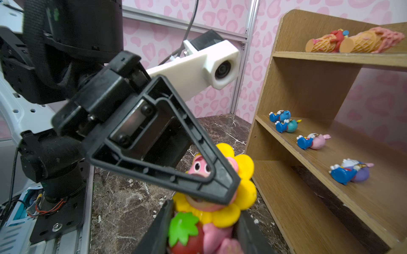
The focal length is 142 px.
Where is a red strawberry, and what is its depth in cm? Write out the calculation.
Position in the image: (186, 239)
Opposite edges: (168, 233), (203, 233)
Apparent span = 203 - 168 = 35 px
Physical span ≈ 1.7 cm
Distance = focal length · physical span / apparent span = 142 · 1.7 / 35 = 6.9 cm
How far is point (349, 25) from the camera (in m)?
0.327
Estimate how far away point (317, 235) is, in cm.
28.7
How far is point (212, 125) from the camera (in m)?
0.720
